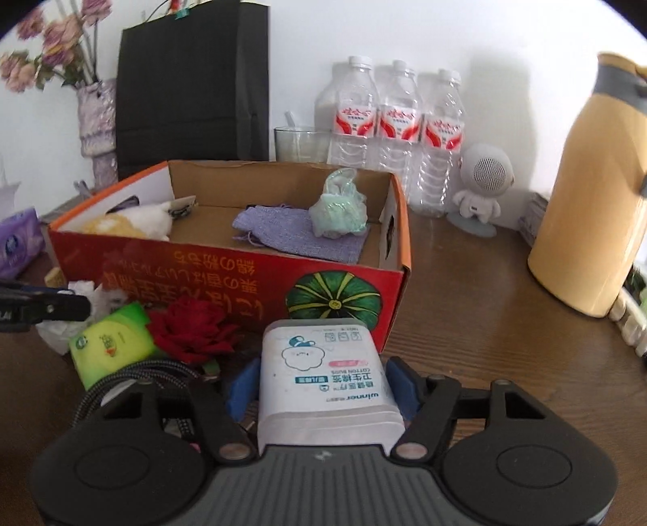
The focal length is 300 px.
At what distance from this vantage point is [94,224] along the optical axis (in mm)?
223

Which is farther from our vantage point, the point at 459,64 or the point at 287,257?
the point at 459,64

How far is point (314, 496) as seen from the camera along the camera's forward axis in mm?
44

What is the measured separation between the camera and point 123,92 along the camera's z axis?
0.323 meters

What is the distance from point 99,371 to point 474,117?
52.7 cm

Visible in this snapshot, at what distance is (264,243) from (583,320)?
0.366 meters

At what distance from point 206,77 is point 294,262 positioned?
0.336 meters

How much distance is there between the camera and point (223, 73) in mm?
298

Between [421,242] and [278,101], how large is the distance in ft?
1.044

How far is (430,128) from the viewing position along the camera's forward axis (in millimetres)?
346

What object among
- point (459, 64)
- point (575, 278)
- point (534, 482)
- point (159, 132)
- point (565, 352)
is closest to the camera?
point (534, 482)

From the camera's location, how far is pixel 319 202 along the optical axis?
0.976ft

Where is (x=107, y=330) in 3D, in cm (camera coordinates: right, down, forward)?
(-14.7, 2.7, 16.3)

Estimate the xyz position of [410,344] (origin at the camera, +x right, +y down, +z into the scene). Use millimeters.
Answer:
(63, 39, 212)

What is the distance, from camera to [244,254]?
167 mm

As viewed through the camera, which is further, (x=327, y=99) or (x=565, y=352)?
(x=327, y=99)

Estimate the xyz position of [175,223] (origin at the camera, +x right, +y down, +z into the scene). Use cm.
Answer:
(-19.5, -8.9, 35.2)

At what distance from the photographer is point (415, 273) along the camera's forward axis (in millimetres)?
292

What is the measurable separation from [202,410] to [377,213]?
1.101 feet

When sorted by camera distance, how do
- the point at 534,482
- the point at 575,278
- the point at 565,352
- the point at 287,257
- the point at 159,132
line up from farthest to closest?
the point at 159,132 > the point at 575,278 > the point at 565,352 > the point at 287,257 > the point at 534,482

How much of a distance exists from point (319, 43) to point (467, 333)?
0.445 metres

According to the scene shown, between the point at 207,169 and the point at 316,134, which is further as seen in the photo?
the point at 316,134

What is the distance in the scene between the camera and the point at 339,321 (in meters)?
0.160
